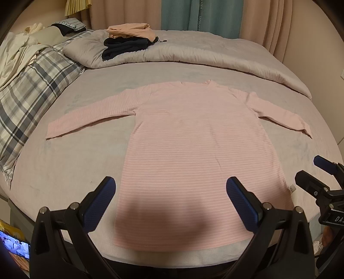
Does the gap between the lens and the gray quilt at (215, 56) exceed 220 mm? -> Yes.
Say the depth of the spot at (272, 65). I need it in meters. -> 0.527 m.
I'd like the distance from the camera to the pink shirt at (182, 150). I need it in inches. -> 10.3 in.
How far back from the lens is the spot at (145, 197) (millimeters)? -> 204 mm.
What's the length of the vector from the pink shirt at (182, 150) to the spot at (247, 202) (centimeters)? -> 19.7 cm.
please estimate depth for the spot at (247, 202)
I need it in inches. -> 2.7 in.
